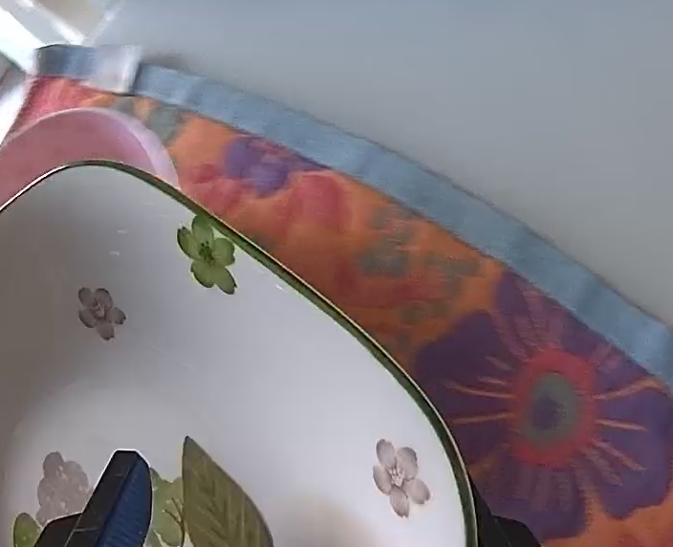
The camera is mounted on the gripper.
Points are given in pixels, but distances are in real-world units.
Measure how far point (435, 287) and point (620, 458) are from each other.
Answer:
3.9 inches
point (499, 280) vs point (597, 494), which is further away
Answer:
point (499, 280)
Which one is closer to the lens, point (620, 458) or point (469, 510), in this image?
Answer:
point (469, 510)
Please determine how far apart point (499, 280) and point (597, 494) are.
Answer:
3.6 inches
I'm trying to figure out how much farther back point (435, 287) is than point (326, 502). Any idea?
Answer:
4.7 inches
